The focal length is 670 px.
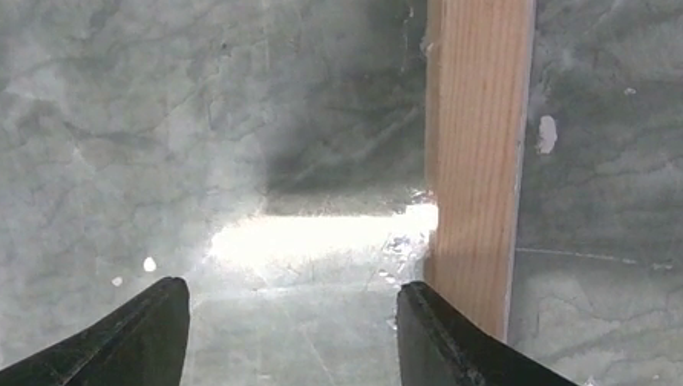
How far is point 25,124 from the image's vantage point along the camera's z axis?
0.182m

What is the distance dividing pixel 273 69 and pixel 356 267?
0.176 ft

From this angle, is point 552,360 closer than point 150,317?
No

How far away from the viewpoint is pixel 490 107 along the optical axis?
0.134 metres

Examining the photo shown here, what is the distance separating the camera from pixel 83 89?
171 mm

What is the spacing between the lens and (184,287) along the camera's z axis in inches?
5.79

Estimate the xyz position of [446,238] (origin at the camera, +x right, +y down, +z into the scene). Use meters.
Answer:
(0.023, 0.010, 0.147)

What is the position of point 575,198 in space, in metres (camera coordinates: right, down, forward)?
(0.050, 0.001, 0.146)

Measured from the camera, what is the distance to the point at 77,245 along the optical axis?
7.71 inches

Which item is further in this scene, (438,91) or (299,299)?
(299,299)

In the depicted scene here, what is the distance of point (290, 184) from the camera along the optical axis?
0.541 ft

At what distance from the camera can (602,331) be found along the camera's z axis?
0.157 m

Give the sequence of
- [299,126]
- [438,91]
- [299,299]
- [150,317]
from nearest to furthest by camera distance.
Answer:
[150,317], [438,91], [299,126], [299,299]

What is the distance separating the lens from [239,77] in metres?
0.157

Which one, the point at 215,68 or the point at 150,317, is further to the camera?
the point at 215,68

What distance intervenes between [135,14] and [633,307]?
0.441 feet

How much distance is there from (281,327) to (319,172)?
0.165ft

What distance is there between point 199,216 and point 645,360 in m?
0.116

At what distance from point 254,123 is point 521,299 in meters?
0.077

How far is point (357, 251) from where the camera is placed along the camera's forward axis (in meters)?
0.167

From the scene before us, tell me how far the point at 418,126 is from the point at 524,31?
0.104 ft

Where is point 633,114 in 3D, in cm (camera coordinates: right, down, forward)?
(5.8, -1.6, 13.5)

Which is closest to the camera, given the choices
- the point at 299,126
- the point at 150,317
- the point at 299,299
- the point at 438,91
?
the point at 150,317
